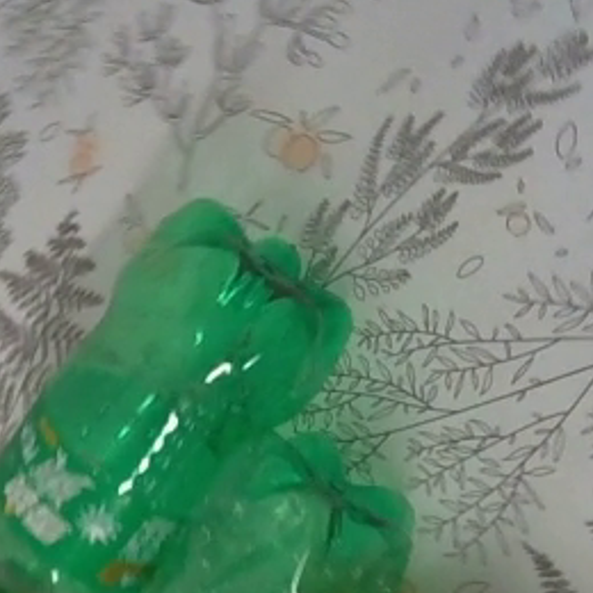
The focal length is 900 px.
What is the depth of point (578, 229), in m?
0.232
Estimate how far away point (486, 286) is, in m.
0.243
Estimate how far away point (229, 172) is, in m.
0.275
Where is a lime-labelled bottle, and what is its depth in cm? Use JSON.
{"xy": [213, 345], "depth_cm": 22.3}
